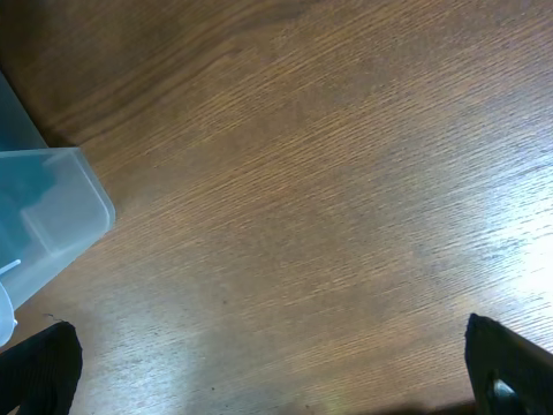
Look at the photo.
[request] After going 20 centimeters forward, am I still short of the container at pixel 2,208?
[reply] nope
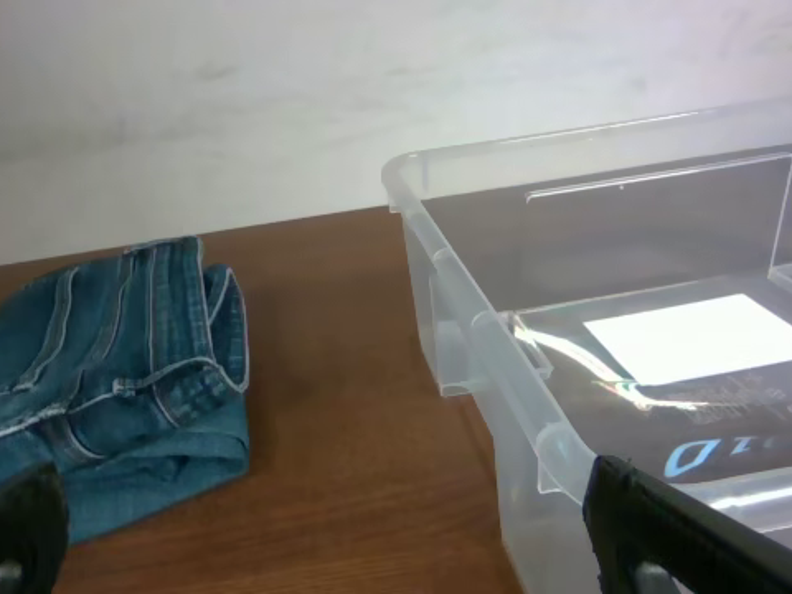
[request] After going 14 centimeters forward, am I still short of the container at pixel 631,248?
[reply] yep
